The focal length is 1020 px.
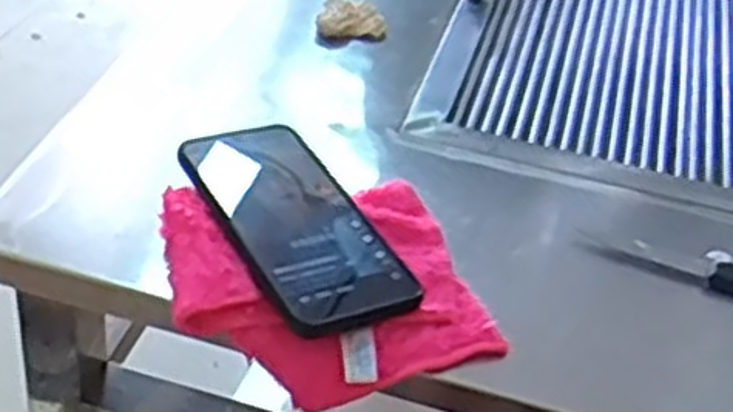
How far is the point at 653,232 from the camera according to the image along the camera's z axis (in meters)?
0.597

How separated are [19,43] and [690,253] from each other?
4.843ft

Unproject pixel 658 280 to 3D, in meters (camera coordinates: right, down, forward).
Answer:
(0.159, 0.041, 0.568)

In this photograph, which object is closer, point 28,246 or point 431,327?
point 431,327

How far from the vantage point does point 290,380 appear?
1.600ft

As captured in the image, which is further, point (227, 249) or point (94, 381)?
point (94, 381)

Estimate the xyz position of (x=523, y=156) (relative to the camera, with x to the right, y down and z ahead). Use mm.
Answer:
(98, -31, 652)

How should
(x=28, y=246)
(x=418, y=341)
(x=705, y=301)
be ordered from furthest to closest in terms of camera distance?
(x=28, y=246) → (x=705, y=301) → (x=418, y=341)

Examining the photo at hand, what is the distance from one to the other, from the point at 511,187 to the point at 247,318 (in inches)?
8.01

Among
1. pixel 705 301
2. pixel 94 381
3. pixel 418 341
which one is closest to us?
pixel 418 341

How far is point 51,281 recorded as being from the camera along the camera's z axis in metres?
0.524

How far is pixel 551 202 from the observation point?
60.6 centimetres

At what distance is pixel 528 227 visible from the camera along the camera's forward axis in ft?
1.928

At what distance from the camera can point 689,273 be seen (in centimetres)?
56.8

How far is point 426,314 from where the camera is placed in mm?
508

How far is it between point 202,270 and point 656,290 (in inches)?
9.79

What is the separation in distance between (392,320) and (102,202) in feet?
3.626

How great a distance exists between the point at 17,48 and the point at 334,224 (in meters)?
1.410

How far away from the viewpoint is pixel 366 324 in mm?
489

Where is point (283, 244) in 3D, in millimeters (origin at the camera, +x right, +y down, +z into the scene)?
(-42, 19, 511)

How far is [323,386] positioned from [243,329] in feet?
0.159

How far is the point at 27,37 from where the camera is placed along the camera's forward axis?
1800 millimetres

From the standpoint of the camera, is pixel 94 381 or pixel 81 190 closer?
pixel 94 381
